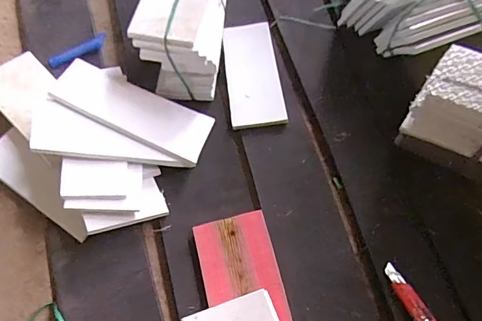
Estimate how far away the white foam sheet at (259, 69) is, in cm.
84.9
